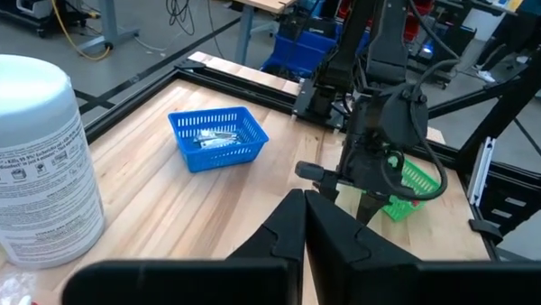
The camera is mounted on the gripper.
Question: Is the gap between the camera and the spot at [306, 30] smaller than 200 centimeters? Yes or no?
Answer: no

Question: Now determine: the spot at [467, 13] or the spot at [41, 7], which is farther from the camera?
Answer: the spot at [467, 13]

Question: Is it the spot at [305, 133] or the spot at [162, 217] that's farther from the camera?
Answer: the spot at [305, 133]

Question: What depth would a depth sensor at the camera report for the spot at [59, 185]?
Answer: 29 centimeters

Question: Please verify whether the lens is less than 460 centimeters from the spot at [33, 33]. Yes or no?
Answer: yes

